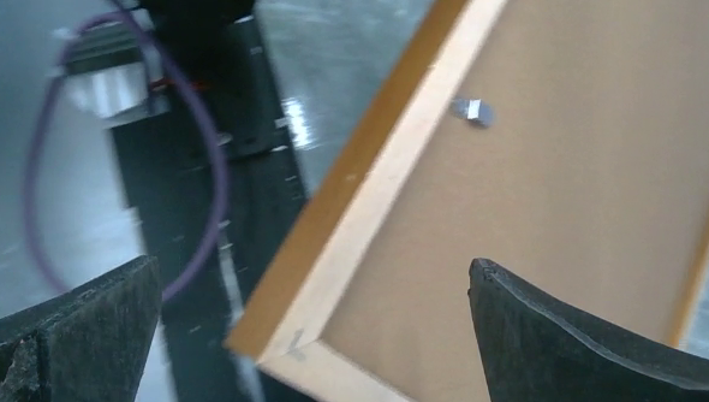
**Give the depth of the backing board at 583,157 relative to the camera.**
26.4 cm.

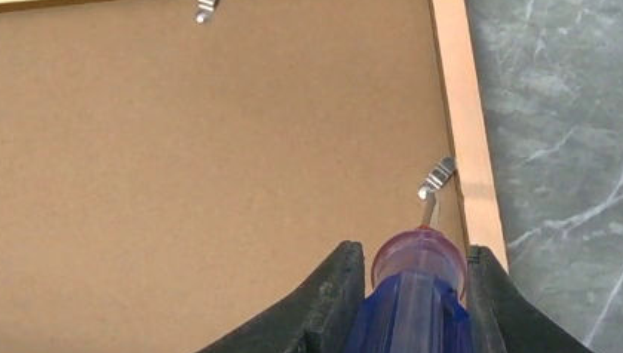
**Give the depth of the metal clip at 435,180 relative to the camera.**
28.8 cm.

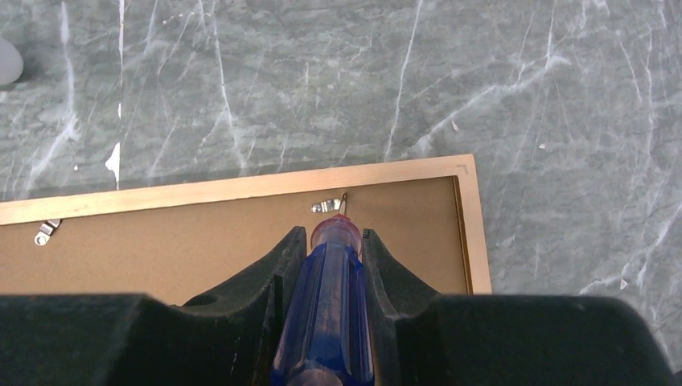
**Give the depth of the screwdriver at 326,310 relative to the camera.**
10.1 cm.

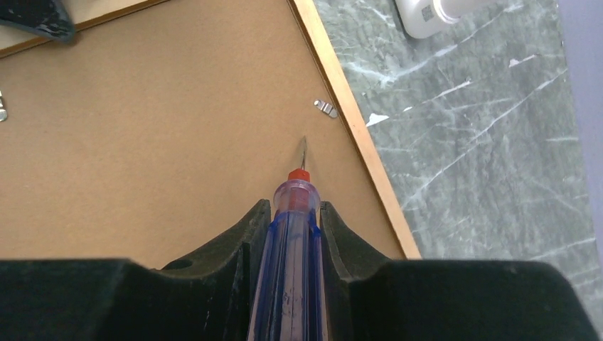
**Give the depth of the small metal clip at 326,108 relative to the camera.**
25.7 cm.

